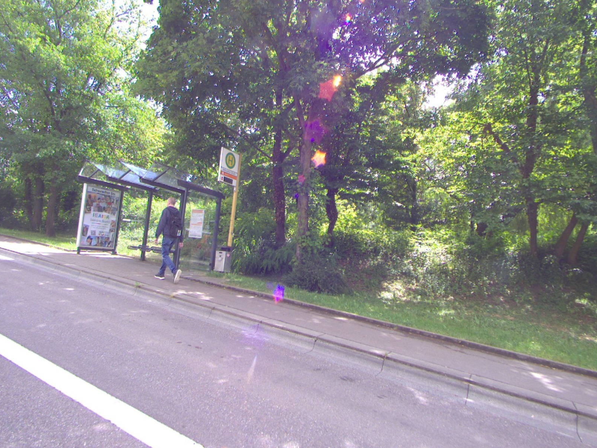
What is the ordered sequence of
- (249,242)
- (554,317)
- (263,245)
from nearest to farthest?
(554,317), (249,242), (263,245)

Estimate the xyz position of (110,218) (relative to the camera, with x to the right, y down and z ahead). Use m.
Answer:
(-6.47, -0.19, 12.46)

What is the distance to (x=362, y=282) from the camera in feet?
39.6

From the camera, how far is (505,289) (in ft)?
35.7

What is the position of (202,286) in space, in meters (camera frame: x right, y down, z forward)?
(-2.20, 1.39, 8.33)

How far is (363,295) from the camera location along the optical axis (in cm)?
1099

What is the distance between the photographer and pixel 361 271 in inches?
501

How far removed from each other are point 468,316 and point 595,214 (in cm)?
452

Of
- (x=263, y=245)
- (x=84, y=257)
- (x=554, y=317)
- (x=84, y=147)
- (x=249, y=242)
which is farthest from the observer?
(x=84, y=147)

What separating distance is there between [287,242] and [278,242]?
1.22ft

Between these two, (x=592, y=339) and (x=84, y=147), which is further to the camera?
(x=84, y=147)

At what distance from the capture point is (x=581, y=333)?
8476mm

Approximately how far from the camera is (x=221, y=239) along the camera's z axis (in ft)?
48.9

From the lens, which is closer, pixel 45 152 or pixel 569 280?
pixel 569 280

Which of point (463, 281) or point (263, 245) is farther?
point (263, 245)

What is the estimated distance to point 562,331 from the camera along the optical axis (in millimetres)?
8392

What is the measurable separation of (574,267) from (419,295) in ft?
16.6

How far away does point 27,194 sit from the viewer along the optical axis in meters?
20.2

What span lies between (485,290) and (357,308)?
530cm

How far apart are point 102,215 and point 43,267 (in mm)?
3619

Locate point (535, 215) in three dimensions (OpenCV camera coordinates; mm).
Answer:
(7484, -259, 11970)

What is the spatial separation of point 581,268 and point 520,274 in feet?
4.94

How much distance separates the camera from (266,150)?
561 inches
